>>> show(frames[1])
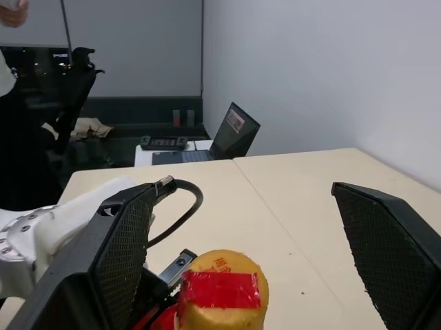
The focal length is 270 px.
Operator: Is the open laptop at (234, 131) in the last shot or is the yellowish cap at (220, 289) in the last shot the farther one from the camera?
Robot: open laptop
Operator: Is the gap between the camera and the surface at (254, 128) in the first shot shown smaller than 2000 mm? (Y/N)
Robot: Y
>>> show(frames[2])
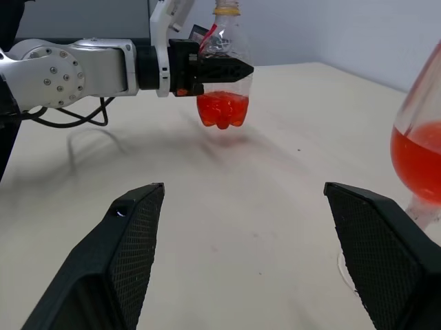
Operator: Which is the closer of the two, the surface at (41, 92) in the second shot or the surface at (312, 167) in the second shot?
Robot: surface at (41, 92) in the second shot
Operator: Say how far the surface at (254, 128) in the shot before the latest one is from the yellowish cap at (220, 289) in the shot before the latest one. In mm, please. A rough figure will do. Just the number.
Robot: 782
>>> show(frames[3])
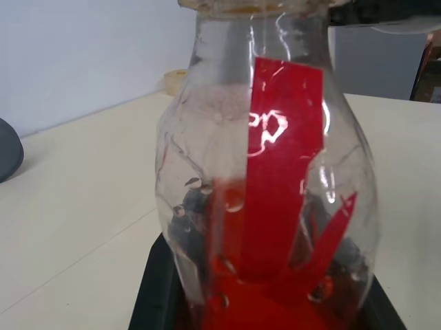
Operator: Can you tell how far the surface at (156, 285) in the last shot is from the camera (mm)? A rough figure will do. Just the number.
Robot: 61
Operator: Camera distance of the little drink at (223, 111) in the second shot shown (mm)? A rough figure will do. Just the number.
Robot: 344
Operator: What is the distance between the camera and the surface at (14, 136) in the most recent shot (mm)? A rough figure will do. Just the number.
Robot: 405
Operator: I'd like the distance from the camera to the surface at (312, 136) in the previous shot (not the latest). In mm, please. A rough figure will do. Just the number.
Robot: 391
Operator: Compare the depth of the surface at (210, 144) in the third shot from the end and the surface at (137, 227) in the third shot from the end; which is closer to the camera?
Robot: surface at (137, 227) in the third shot from the end
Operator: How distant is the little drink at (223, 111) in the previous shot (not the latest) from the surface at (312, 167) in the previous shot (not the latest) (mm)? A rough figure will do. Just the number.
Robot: 130
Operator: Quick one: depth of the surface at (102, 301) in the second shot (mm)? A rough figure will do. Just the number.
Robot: 60
